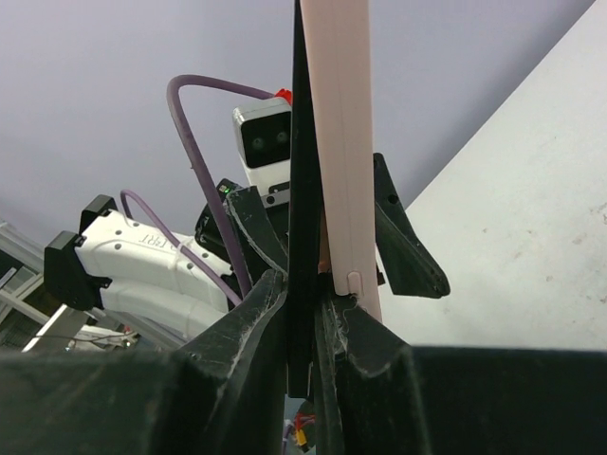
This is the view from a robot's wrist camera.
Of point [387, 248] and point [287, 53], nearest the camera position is point [387, 248].
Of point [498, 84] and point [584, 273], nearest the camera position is point [584, 273].
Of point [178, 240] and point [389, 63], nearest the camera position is point [178, 240].
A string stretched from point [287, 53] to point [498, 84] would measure 38.3 centimetres.
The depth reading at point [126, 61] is 66.8 centimetres.
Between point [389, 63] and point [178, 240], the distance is 49.0 centimetres.
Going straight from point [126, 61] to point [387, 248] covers 59.7 centimetres.
